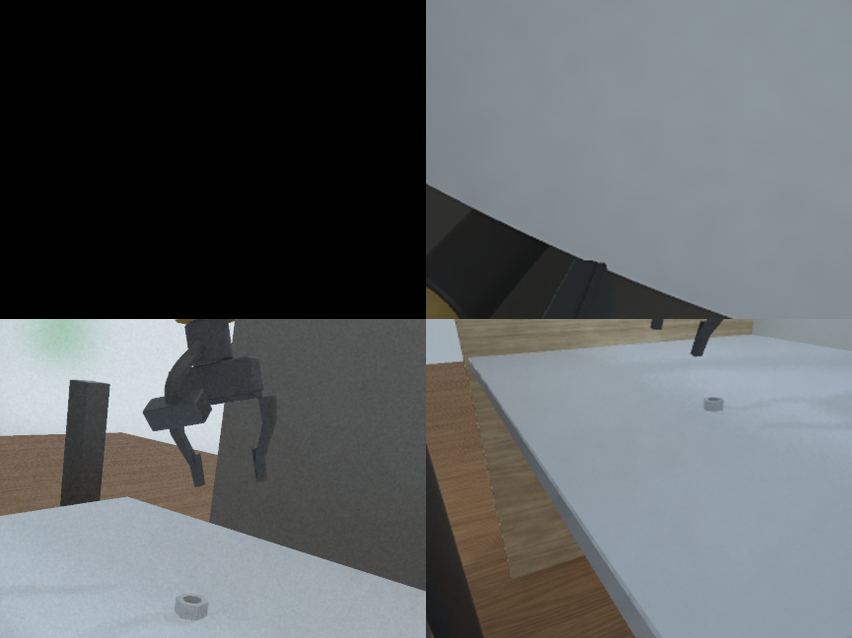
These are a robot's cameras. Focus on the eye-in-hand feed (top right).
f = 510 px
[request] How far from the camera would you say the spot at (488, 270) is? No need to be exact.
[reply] 48 centimetres.
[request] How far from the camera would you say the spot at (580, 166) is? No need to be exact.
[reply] 26 centimetres.
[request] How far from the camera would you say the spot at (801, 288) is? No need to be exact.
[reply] 24 centimetres.
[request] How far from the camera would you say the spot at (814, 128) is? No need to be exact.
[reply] 18 centimetres.
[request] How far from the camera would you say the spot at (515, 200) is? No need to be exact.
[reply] 32 centimetres.
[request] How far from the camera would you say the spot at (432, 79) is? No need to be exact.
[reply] 29 centimetres.
